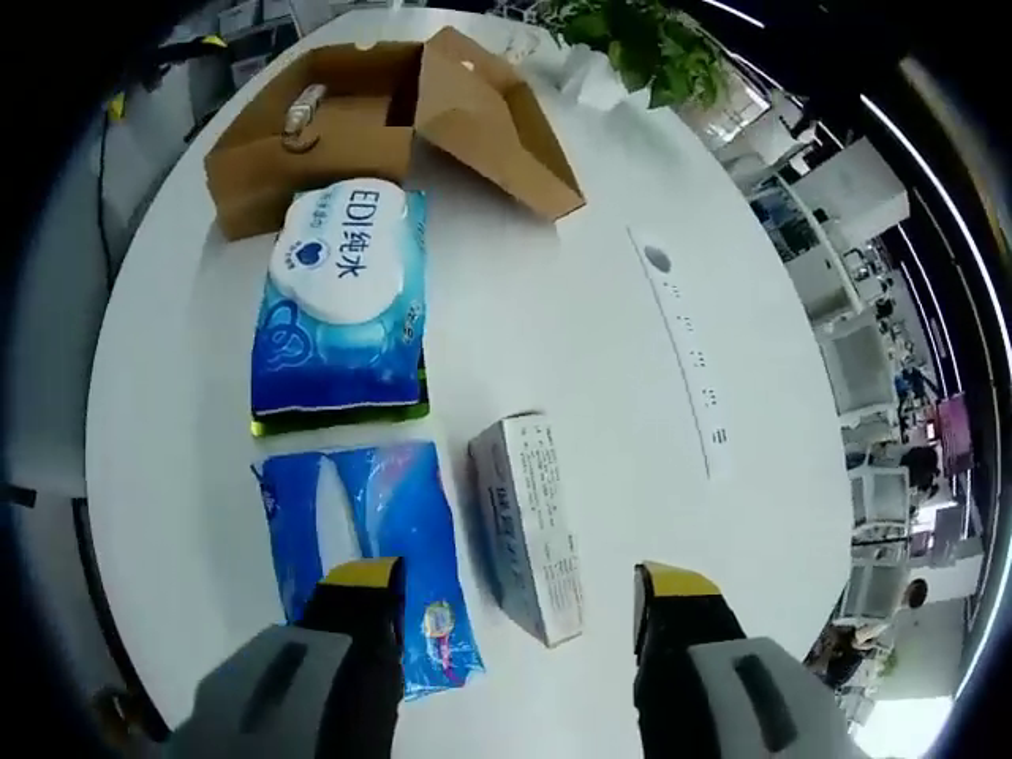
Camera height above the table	8.1 inches
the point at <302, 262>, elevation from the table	2.7 inches
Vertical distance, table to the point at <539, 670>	0.0 inches
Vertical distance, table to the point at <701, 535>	0.0 inches
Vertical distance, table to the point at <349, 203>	2.6 inches
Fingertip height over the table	3.2 inches
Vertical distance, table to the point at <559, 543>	2.4 inches
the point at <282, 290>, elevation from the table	2.6 inches
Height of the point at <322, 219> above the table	2.6 inches
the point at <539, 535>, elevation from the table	2.4 inches
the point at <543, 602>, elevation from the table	2.4 inches
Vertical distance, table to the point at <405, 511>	2.2 inches
